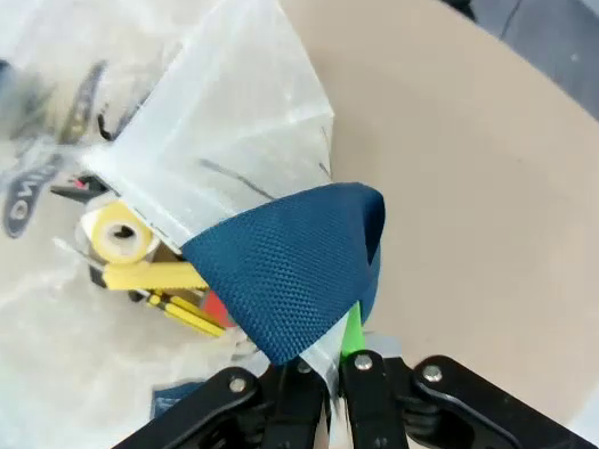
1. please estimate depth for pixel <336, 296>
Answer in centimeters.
about 11.5 cm
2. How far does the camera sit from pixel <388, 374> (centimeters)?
about 10.3 cm
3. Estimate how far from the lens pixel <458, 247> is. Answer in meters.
about 0.390 m
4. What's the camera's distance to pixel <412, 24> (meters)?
about 0.357 m
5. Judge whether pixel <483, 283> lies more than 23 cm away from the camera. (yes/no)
yes
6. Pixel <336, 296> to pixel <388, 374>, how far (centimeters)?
about 2.6 cm
